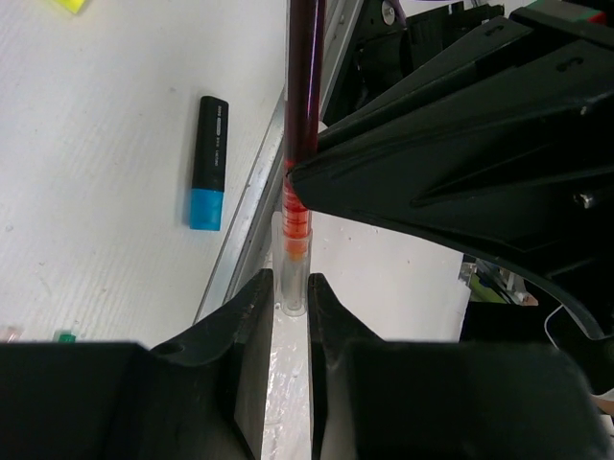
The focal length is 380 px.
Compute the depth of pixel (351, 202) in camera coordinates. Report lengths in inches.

roughly 4.3 inches

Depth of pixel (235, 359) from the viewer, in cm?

roughly 7.0 centimetres

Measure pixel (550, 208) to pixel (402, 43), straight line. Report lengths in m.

roughly 0.334 metres

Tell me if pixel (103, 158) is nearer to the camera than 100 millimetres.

no

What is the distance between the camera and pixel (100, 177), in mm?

roughly 246 millimetres

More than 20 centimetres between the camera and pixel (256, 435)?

no

